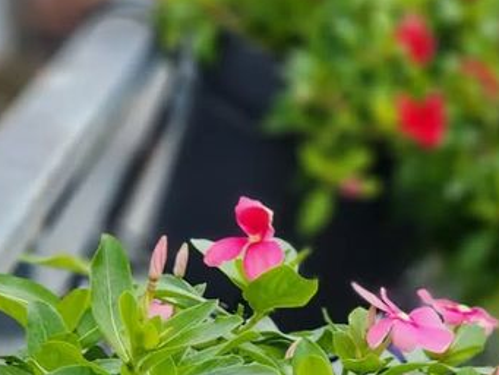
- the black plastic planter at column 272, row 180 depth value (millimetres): 1868
